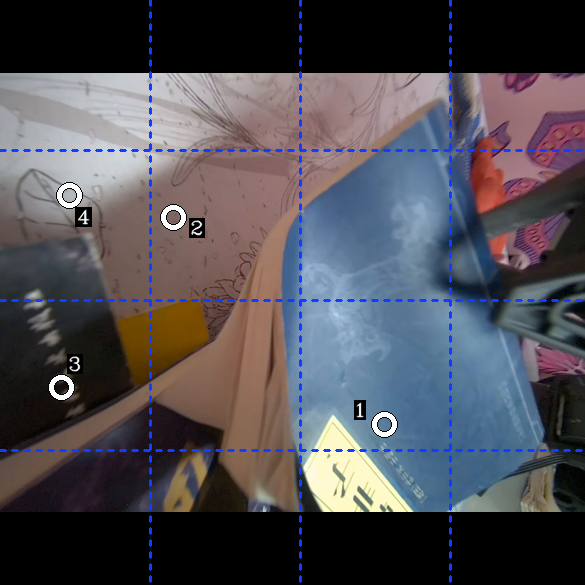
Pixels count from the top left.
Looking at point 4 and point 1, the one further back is point 1.
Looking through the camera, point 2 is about five inches away.
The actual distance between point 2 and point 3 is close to three inches.
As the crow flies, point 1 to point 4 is seven inches.
